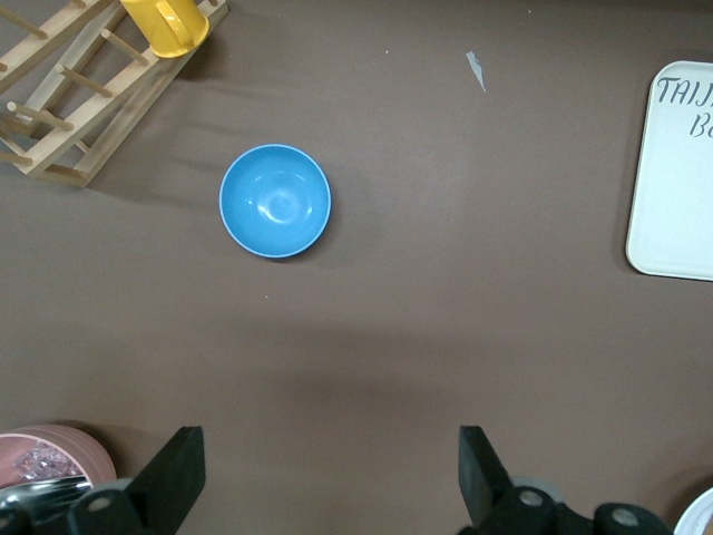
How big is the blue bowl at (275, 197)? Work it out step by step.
Physical span: about 13.7 cm
Edges: (275, 144), (275, 258)
Apparent span = 258 - 144 = 114 px
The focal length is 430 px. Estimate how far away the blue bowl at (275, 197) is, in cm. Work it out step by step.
Distance from the camera = focal length * physical span / apparent span = 430 * 13.7 / 114 = 51.7 cm
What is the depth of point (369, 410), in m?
0.588
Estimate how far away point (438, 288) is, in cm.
57.1
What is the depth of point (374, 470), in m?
0.595
